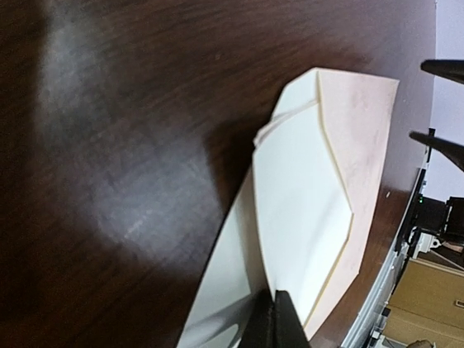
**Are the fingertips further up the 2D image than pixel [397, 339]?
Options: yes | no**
yes

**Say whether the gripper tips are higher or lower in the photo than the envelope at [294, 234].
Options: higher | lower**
lower

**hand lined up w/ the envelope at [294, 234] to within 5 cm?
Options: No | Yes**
Yes

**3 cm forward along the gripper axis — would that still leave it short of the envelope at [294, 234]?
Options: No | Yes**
No

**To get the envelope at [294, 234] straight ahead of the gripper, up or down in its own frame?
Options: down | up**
up

